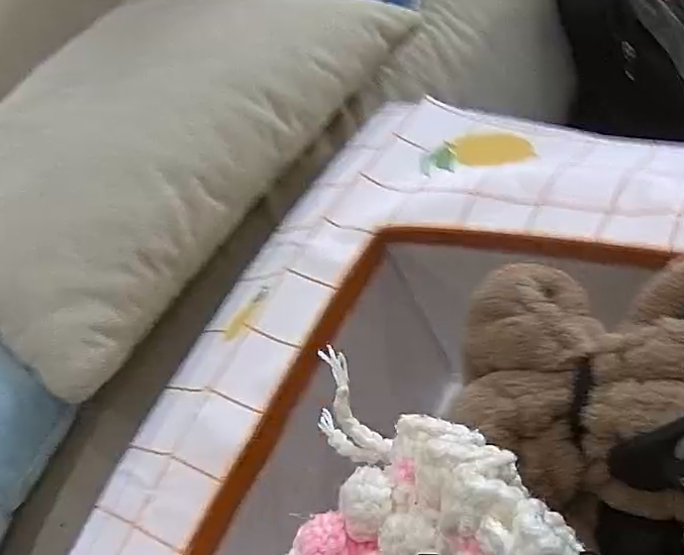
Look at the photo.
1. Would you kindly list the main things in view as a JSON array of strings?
["beige cushion", "fabric storage bin", "brown plush item", "pink and white yarn item", "light blue fabric", "black item in the background"]
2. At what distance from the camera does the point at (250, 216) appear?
Approximately 649mm.
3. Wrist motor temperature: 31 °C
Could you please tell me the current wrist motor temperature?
The wrist motor temperature is 31 °C.
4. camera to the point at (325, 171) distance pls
Approximately 651mm.
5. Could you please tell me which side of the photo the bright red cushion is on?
The large cushion is on the left side, but it is beige rather than bright red.
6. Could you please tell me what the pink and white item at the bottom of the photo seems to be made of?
It seems to be made of crocheted or knitted yarn.
